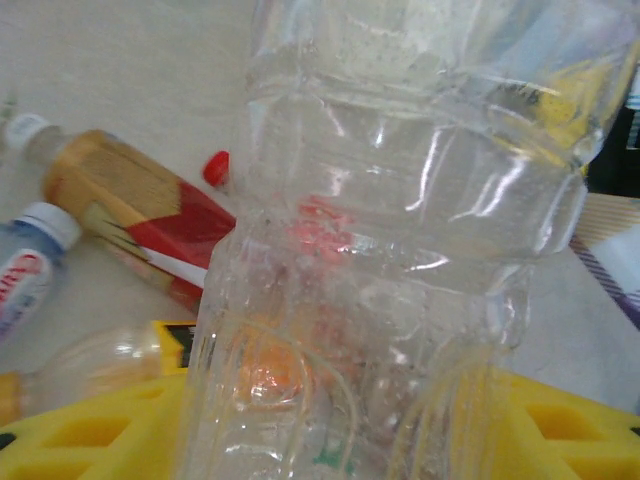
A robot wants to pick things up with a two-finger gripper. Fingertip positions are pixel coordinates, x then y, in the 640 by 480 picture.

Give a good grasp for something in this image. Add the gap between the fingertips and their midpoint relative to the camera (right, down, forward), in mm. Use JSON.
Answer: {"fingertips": [[205, 159], [231, 210]], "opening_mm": 54, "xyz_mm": [-82, -48, 333]}

